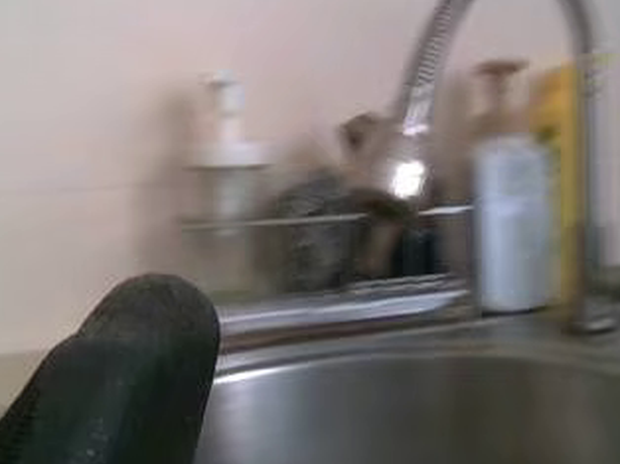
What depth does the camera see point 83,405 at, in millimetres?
Around 69 mm.
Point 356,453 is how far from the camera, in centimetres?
Around 50.2 cm.
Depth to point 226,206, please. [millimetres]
Around 539 mm.
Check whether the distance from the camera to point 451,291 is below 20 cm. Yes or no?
No.
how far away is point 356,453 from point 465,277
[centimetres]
Around 15.2 cm.
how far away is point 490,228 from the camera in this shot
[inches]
Around 22.6 in.
